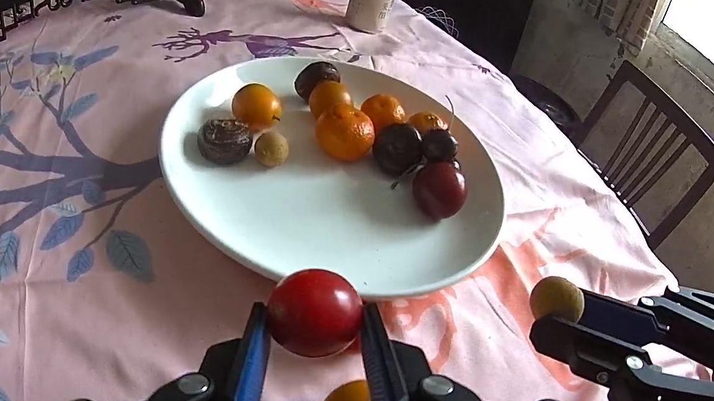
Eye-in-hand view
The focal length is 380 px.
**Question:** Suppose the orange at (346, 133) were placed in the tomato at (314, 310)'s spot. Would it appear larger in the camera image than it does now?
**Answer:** yes

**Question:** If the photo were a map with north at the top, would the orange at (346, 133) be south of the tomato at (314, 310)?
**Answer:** no

